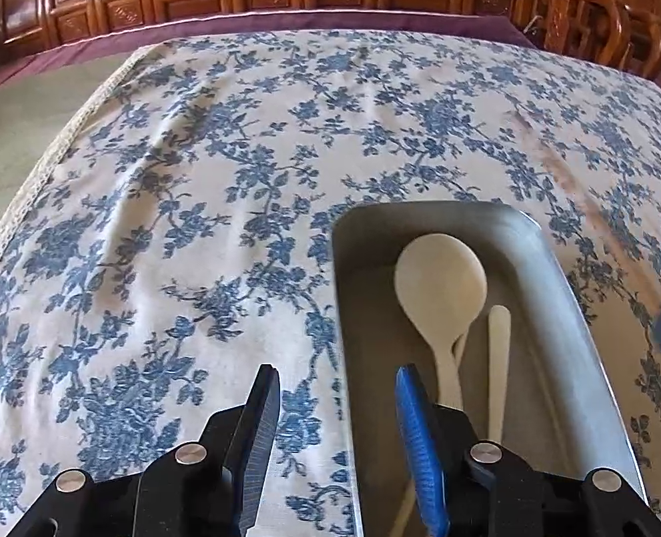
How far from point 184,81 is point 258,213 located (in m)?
0.289

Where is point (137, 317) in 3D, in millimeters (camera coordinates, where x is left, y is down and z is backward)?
(122, 30, -237)

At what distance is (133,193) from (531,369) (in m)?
0.319

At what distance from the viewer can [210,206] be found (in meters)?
0.304

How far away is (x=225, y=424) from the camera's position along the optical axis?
0.306 ft

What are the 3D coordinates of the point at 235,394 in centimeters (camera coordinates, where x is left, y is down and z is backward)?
(5.1, 6.7, -20.8)

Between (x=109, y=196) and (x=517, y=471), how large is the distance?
35.3 centimetres

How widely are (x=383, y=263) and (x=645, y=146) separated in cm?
42.9

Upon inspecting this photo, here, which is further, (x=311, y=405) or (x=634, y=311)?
(x=634, y=311)

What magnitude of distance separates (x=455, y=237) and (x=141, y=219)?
22.9 centimetres

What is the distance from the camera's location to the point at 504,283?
0.248m

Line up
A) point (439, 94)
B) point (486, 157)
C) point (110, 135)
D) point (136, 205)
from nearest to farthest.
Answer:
point (136, 205) → point (486, 157) → point (110, 135) → point (439, 94)

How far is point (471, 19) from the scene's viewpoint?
3.316ft

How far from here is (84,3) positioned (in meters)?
0.996

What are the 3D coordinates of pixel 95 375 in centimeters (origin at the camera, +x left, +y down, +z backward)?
(14.0, 6.3, -20.9)

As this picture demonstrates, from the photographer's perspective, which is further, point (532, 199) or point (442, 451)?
point (532, 199)

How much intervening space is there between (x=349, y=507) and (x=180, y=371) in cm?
11.7

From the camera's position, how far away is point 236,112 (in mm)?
396

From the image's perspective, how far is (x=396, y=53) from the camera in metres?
0.512

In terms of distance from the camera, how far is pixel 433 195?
0.311 metres

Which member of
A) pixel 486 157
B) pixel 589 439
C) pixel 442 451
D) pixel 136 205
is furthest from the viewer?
pixel 486 157

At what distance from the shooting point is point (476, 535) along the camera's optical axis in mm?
62

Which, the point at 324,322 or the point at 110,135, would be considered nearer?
the point at 324,322
